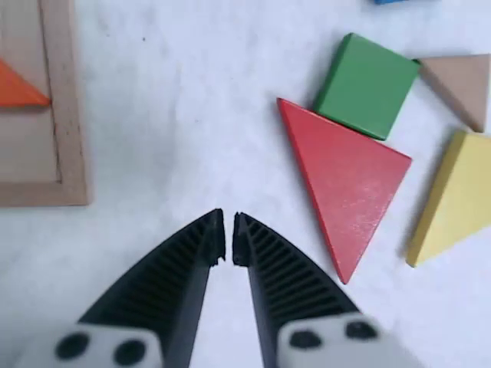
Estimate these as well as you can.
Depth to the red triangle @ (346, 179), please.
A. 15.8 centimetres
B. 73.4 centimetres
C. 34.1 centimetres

A. 15.8 centimetres

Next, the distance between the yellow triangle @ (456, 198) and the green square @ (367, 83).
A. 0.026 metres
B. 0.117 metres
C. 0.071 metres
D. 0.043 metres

C. 0.071 metres

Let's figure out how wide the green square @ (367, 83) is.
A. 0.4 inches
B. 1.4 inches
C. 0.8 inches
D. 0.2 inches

B. 1.4 inches

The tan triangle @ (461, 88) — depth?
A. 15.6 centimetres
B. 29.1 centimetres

A. 15.6 centimetres

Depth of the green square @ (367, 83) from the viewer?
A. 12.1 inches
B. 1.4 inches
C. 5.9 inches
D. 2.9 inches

C. 5.9 inches

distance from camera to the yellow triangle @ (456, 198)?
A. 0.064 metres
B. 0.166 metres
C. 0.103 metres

B. 0.166 metres

